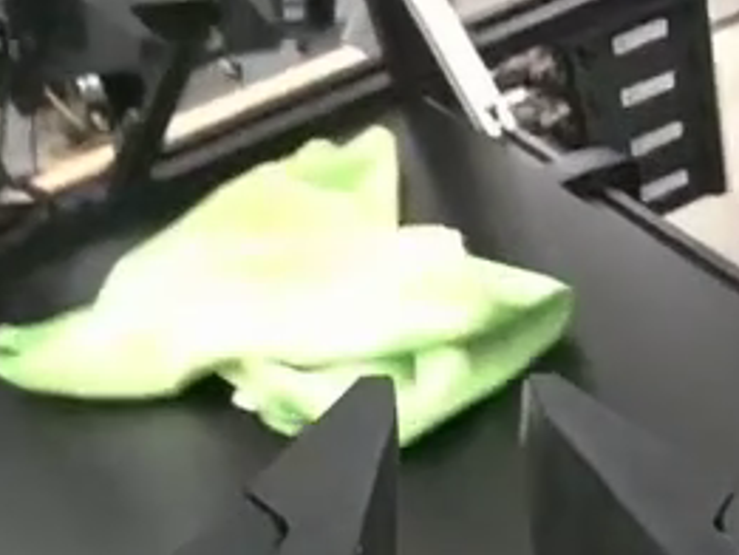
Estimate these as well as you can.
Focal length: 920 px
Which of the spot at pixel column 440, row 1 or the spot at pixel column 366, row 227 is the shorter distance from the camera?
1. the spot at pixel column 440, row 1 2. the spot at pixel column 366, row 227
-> 2
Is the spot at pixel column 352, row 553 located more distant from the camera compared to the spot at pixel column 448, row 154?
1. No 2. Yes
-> 1
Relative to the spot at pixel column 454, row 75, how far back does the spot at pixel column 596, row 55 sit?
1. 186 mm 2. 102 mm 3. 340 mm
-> 2
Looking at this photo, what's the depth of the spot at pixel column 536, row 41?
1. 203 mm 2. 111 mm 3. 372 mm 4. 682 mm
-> 4
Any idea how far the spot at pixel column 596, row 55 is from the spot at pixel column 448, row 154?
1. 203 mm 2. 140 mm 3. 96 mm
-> 1
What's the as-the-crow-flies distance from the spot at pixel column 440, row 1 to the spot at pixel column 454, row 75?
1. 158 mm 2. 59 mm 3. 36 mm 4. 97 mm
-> 2
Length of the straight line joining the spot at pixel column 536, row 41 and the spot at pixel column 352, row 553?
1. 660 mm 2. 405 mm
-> 1
